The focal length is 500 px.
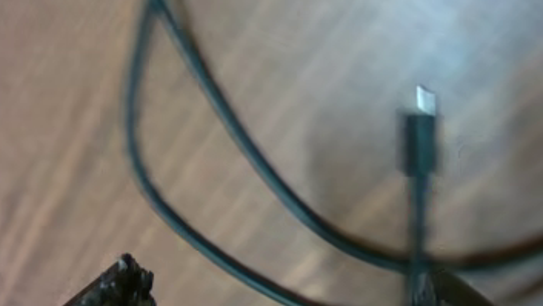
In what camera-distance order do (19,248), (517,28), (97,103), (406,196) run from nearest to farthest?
(517,28) < (406,196) < (97,103) < (19,248)

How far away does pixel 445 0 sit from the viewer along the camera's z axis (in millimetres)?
154

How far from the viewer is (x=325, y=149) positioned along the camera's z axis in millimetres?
178

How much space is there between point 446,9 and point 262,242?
0.351ft

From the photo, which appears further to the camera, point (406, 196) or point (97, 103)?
point (97, 103)

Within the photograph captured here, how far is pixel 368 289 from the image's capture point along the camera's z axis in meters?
0.179

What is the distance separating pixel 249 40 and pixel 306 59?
0.94 inches

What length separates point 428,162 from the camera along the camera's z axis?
163 millimetres

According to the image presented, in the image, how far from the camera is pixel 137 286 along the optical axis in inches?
3.52

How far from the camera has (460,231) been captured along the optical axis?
16.3 centimetres

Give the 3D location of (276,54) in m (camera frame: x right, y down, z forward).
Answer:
(0.002, -0.036, 0.181)

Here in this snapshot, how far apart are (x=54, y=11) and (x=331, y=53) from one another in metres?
0.132

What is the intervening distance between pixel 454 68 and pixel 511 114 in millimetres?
22

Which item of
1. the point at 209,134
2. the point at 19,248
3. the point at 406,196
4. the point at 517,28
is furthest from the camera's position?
the point at 19,248

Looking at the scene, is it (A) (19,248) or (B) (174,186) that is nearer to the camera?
(B) (174,186)

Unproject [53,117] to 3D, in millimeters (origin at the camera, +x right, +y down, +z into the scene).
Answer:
(-99, -17, 231)

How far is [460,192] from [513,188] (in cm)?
1.6

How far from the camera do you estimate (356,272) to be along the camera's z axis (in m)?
0.180

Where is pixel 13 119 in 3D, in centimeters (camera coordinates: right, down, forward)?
(-12.3, -1.7, 24.3)

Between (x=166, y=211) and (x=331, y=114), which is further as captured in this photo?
(x=166, y=211)

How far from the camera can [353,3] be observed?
0.167 meters

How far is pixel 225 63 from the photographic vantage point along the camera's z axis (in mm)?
191

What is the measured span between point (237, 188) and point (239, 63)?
0.048 m
